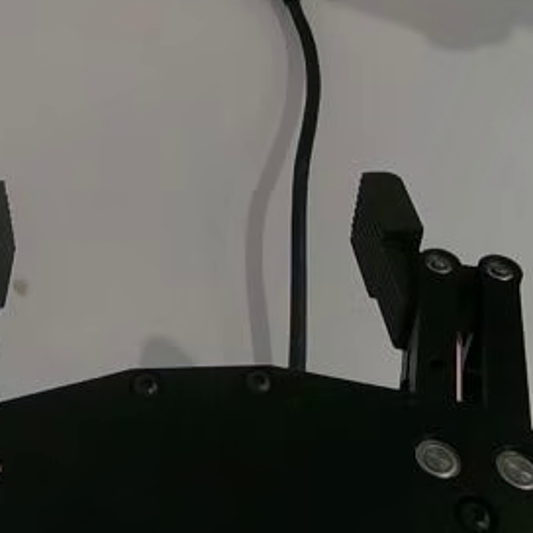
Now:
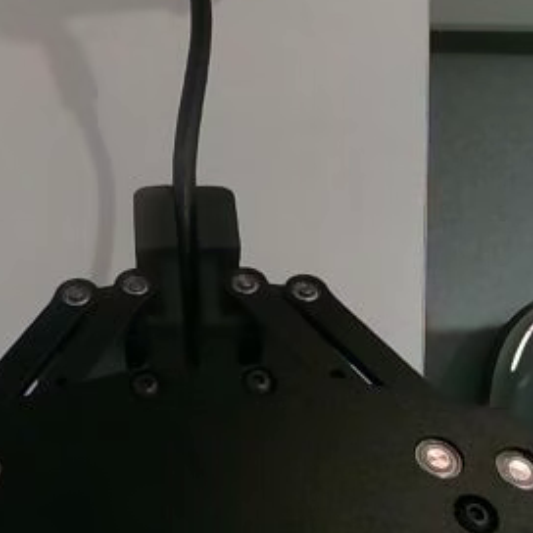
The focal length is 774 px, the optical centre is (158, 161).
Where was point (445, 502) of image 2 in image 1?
on the gripper
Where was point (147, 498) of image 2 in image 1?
on the gripper
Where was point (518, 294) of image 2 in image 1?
out of view
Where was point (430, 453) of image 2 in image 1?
on the gripper
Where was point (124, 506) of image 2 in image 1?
on the gripper
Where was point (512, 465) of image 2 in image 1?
on the gripper
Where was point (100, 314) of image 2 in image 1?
on the gripper
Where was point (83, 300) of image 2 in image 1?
on the gripper
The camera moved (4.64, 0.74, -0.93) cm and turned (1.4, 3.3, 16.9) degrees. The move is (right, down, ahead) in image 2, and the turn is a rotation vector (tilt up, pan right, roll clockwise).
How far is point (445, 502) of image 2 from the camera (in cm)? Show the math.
Match in image 1: it moves with the camera, so can't triangulate
Estimated depth ≈ 10.2 cm
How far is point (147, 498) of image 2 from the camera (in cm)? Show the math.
Match in image 1: it moves with the camera, so can't triangulate
Estimated depth ≈ 10.3 cm
